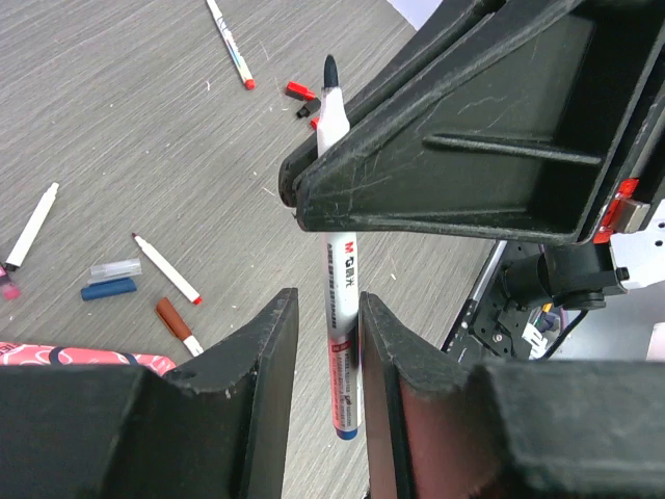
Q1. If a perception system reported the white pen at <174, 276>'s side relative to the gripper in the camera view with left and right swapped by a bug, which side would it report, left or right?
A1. Right

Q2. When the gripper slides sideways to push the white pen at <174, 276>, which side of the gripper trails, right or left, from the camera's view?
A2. Right

